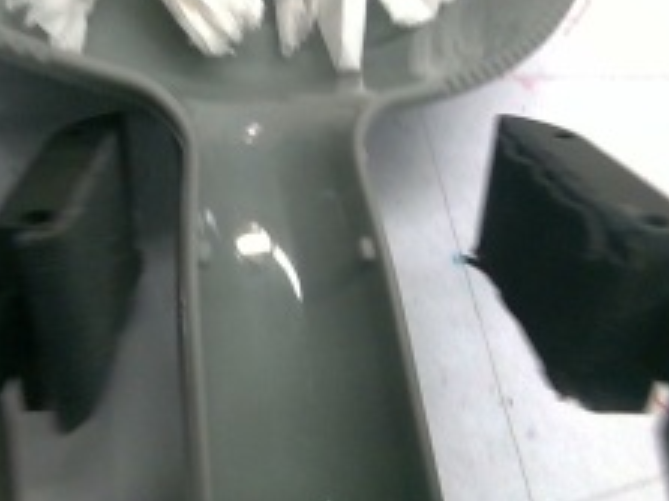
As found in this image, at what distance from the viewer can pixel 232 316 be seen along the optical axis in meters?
0.086

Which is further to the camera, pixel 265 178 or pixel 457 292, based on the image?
pixel 457 292

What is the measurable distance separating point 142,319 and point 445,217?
67mm

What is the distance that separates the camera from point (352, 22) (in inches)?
4.66

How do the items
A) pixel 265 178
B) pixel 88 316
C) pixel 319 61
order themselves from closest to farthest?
1. pixel 88 316
2. pixel 265 178
3. pixel 319 61

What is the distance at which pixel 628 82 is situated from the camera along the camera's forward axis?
174 millimetres

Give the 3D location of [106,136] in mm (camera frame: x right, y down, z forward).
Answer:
(-33, -16, 90)

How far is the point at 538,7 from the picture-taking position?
0.421ft

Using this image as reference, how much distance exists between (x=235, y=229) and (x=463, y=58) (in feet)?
0.201

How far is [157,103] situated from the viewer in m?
0.090

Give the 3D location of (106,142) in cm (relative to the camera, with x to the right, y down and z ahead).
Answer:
(-3.2, -1.5, 8.8)

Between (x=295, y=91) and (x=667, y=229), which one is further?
(x=295, y=91)

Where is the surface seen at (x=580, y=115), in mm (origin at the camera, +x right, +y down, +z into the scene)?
(59, -33, 163)

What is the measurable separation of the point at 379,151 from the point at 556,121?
50 mm

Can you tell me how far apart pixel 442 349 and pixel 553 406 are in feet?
0.085

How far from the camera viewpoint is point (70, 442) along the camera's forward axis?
0.317ft

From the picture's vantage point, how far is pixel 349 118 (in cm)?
10.4

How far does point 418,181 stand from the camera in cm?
13.8

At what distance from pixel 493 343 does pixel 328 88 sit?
60 mm

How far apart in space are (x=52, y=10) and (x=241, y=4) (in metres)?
0.032

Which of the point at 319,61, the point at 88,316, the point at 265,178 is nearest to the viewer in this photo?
the point at 88,316

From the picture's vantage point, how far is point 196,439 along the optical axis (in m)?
0.075
